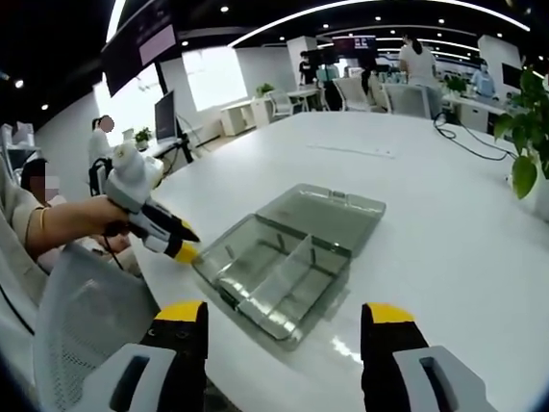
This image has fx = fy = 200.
Operator: The spot at pixel 210,134 closer than 960 cm to the lens? Yes or no?
Robot: yes
Operator: Roughly how far is the spot at pixel 210,134 from the spot at pixel 166,68 in the actual scene? Give it in cm. No need to be exact. Leave out the unit.
Robot: 216
Operator: What's the depth to the spot at pixel 340,308? Give it in cm. No need to be exact. Leave out the unit.
Robot: 19
Operator: How far off is the spot at pixel 279,319 from the spot at pixel 180,330? Give it in cm. No need to be exact. Leave out the unit.
Robot: 12
Operator: Find the depth of the spot at pixel 180,330. Give it in cm. No need to be exact. Leave out the unit.
Robot: 10
